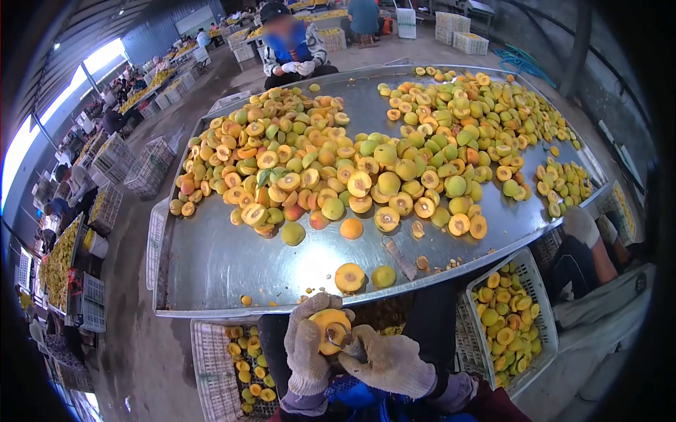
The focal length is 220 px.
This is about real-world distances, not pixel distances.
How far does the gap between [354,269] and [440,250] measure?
24.8cm

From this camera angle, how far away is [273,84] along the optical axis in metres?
1.21

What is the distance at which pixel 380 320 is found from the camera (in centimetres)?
75.1

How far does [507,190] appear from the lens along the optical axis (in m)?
0.55

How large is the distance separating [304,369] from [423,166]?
59.6cm

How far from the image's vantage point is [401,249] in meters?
0.56

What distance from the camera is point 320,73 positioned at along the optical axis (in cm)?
121.8

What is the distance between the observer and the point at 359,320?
30.53 inches

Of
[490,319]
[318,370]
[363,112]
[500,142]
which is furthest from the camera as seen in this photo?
[363,112]

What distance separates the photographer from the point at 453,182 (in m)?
0.54

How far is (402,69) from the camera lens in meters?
1.02

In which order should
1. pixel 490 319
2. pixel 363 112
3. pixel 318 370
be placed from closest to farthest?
pixel 318 370, pixel 490 319, pixel 363 112

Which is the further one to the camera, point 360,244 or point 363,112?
point 363,112

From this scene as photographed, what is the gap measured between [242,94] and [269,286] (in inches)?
62.38

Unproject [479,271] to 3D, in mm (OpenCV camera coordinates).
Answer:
(484, 205, 560)

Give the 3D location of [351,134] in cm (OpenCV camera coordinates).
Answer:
(8.4, -31.9, 88.2)

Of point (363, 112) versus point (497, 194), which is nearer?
point (497, 194)

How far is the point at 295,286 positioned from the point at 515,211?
29.94 inches

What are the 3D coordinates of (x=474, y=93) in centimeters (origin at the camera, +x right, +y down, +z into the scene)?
(64.5, -52.1, 70.9)

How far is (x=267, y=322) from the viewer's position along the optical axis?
450 mm

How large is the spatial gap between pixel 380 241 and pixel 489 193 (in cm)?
43.8

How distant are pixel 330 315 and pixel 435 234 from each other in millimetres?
427
